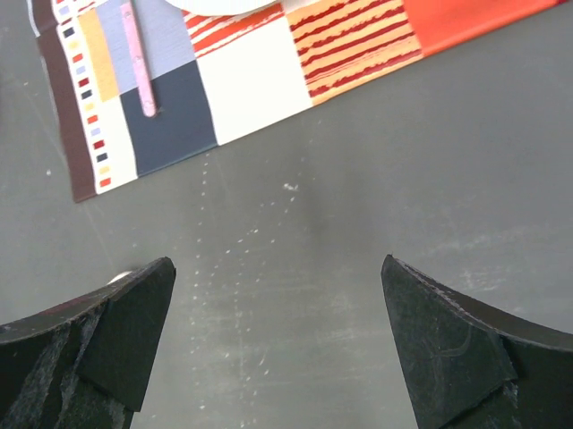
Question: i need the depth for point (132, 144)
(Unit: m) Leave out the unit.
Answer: 0.348

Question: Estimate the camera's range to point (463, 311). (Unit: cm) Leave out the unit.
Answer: 9.0

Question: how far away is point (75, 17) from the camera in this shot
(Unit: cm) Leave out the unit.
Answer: 36.9

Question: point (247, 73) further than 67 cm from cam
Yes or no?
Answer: no

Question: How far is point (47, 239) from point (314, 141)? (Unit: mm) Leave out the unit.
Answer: 308

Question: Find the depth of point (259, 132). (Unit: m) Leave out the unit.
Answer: 0.313

